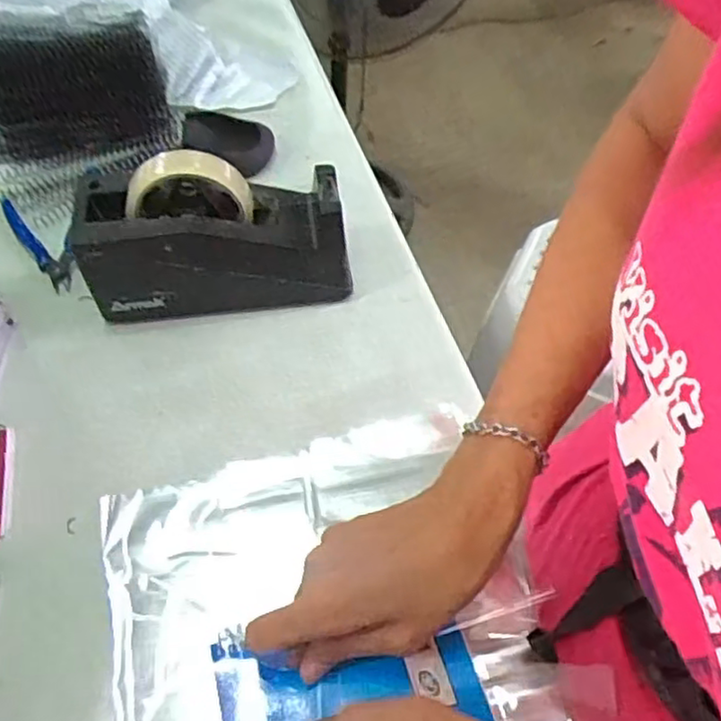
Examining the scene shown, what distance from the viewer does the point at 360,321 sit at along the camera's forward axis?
1.786ft

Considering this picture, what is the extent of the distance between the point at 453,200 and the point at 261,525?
133.6 cm

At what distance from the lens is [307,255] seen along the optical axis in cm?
50.6

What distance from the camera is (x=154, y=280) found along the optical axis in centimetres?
49.3

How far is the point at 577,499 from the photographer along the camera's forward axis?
0.371 metres

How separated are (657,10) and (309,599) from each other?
2364mm

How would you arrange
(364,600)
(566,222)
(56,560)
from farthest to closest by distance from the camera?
1. (56,560)
2. (566,222)
3. (364,600)

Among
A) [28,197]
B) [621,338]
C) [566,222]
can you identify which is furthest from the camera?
[28,197]

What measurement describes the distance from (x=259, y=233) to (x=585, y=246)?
25.0 centimetres

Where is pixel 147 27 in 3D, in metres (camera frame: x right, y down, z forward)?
(-0.219, -0.343, 0.688)

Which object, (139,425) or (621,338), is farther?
(139,425)

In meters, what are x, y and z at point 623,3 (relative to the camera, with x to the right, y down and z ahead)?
(0.805, -1.093, 2.042)

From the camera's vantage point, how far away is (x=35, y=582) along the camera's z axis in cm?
41.6

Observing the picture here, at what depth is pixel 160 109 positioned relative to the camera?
0.654 m

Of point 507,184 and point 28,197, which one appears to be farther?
point 507,184

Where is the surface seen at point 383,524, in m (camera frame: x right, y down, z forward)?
(0.011, 0.080, 0.327)

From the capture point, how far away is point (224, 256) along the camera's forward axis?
1.601 feet

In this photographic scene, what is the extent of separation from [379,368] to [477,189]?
1.270 metres

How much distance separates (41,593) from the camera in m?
0.413

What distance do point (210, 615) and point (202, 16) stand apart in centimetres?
63.4

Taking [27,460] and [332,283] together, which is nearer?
[27,460]

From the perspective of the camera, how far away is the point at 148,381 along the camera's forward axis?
1.649 ft

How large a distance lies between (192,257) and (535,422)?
0.282 meters
